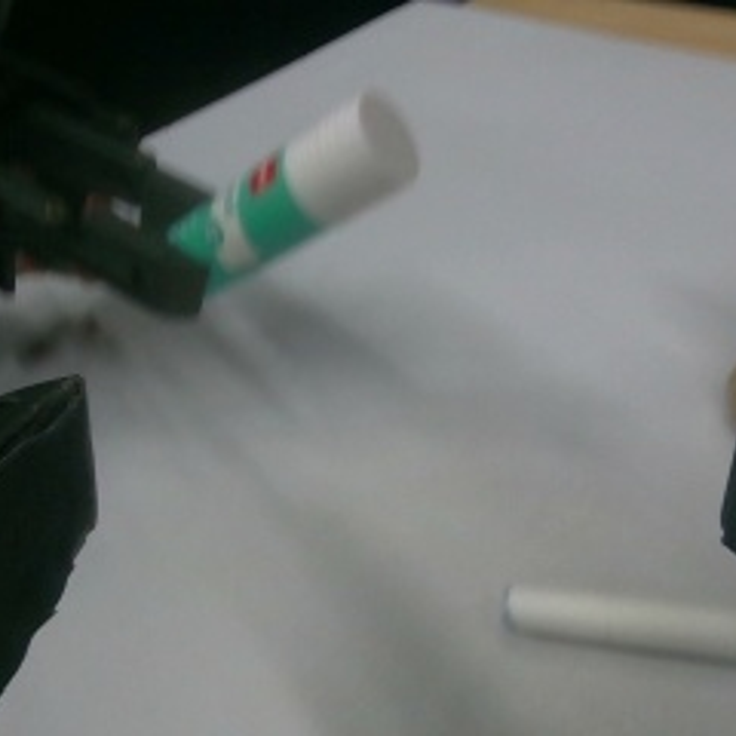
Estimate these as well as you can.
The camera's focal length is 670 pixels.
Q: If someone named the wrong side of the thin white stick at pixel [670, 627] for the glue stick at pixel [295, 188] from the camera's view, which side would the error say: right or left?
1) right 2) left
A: 1)
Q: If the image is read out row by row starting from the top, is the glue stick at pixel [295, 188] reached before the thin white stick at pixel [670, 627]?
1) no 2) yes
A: 2)
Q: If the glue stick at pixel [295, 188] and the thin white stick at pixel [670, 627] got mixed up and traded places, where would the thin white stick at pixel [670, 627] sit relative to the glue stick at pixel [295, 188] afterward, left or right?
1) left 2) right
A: 1)
